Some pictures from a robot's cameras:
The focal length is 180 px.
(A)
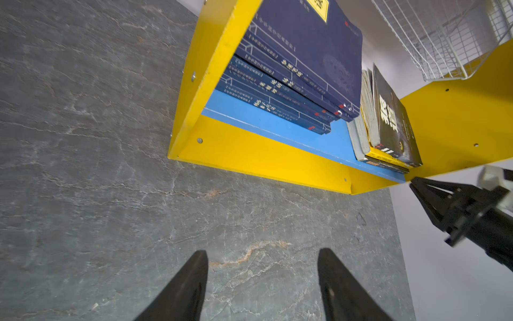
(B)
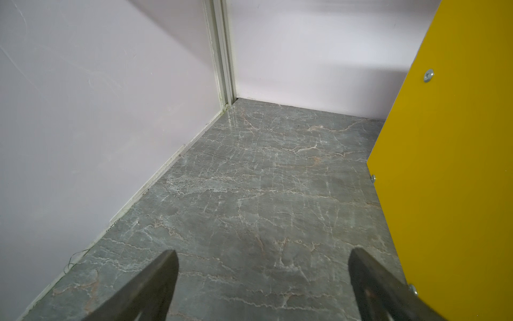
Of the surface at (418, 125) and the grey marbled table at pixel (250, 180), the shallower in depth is the surface at (418, 125).
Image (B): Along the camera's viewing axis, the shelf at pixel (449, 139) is 141 mm out.
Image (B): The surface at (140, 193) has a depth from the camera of 272 mm.
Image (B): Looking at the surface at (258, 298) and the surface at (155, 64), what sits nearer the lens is the surface at (258, 298).
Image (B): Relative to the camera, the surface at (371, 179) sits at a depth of 262 mm.
